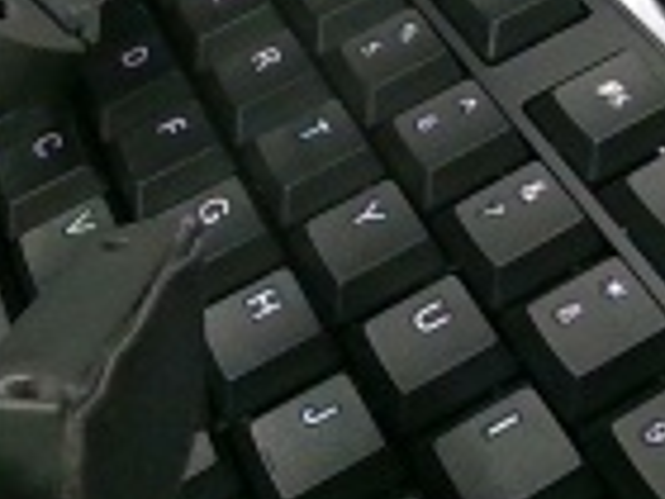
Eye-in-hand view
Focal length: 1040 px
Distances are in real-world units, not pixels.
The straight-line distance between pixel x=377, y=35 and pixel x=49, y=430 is 11.1 centimetres.
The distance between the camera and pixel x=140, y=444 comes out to 7.8 centimetres.
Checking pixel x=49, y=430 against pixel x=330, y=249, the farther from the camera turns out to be pixel x=330, y=249.
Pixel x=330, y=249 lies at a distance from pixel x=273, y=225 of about 1.5 centimetres.
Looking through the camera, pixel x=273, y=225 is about 15.7 centimetres away.
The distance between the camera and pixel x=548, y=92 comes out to 15.5 centimetres.
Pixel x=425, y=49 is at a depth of 16.1 centimetres.
